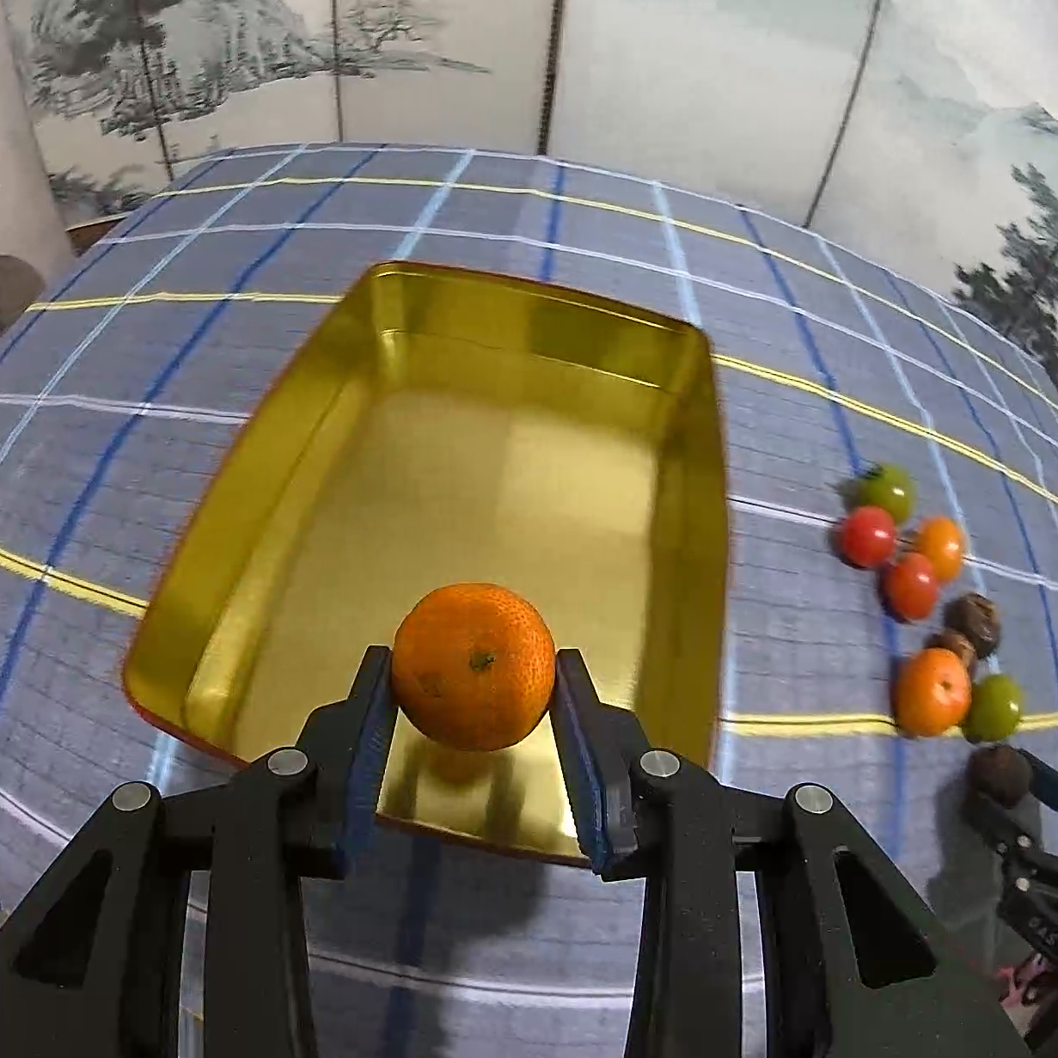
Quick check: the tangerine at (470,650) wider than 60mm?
no
